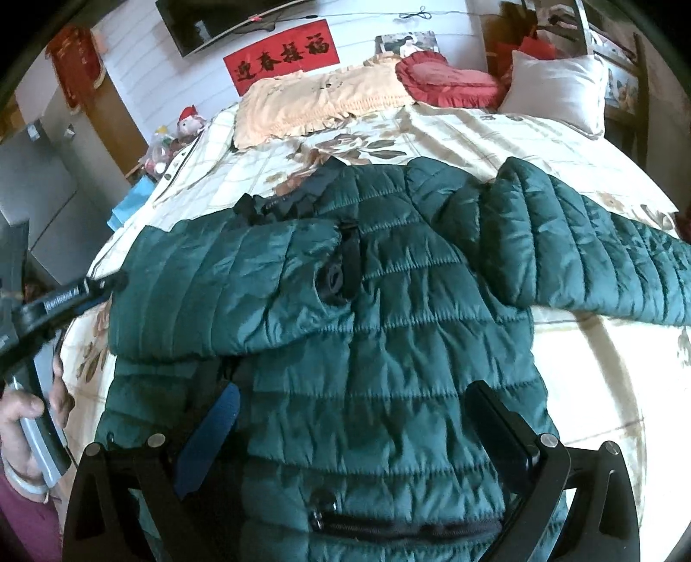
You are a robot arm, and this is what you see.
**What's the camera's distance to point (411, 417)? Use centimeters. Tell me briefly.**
The camera is separated from point (411, 417) by 14.1 cm.

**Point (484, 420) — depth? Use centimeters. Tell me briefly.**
Along the camera's viewing axis, point (484, 420) is 8.5 cm out.

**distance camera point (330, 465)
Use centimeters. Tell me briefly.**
The camera is separated from point (330, 465) by 13.4 cm.

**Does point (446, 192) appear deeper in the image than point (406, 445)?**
Yes.

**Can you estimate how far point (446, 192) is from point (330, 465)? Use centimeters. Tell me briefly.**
The distance from point (330, 465) to point (446, 192) is 24.8 cm.

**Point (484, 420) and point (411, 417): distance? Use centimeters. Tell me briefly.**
The Euclidean distance from point (484, 420) to point (411, 417) measures 6.1 cm.

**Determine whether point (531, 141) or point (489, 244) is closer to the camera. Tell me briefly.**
Of point (489, 244) and point (531, 141), the one nearer the lens is point (489, 244).

